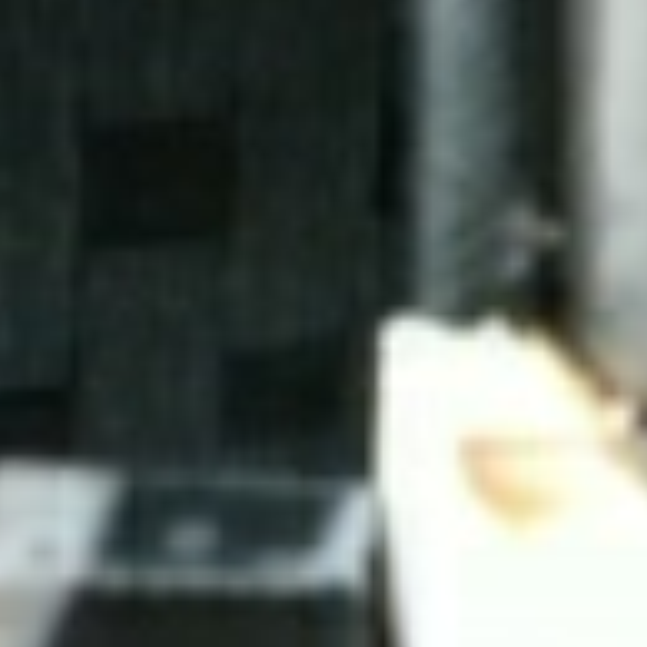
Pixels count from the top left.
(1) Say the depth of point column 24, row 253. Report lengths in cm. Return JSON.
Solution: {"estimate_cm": 33.1}
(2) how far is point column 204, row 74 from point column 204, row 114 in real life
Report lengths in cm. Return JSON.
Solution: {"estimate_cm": 0.9}
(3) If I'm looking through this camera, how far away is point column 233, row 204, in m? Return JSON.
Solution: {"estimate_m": 0.350}
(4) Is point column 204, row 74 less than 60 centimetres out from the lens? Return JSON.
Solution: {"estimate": true}
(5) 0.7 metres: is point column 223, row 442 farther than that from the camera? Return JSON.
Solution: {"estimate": false}
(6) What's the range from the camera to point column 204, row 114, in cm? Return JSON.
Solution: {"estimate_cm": 33.7}
